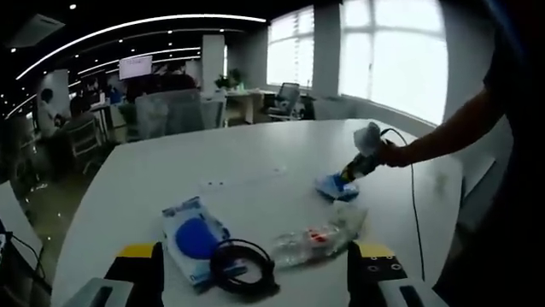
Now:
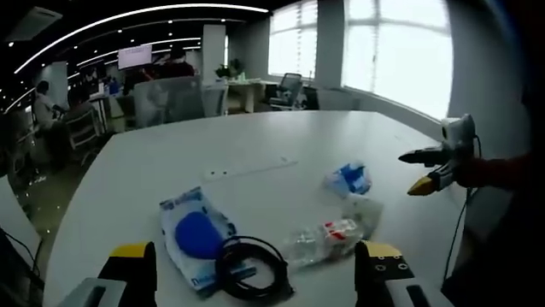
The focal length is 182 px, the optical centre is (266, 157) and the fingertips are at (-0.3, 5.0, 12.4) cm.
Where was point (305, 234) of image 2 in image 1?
[290, 238]
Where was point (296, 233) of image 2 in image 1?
[282, 237]
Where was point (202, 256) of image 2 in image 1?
[199, 256]
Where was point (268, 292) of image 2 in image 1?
[255, 287]
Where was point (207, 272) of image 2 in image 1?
[203, 270]
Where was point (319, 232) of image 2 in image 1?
[303, 235]
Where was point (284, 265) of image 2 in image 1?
[271, 264]
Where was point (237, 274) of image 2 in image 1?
[229, 271]
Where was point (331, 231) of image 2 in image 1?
[314, 235]
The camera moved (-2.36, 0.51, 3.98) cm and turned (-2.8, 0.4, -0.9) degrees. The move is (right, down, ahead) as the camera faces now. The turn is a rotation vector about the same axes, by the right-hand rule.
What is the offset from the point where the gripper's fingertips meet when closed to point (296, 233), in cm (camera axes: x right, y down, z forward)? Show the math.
Match in image 1: (282, 237)
Lens distortion: too large to triangulate
Depth ≈ 28.1 cm
Right of the camera ≈ 5.1 cm
Down from the camera ≈ 12.7 cm
From the fingertips = (right, down, depth) - fingertips = (5.1, 12.7, 28.1) - (-0.3, 5.0, 12.4) = (5.4, 7.7, 15.7) cm
Between the fingers? no
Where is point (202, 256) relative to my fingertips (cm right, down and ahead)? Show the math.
Match in image 1: (199, 256)
Lens distortion: too large to triangulate
Depth ≈ 26.2 cm
Right of the camera ≈ -10.9 cm
Down from the camera ≈ 16.7 cm
From the fingertips = (right, down, depth) - fingertips = (-10.9, 16.7, 26.2) - (-0.3, 5.0, 12.4) = (-10.6, 11.7, 13.8) cm
Between the fingers? no
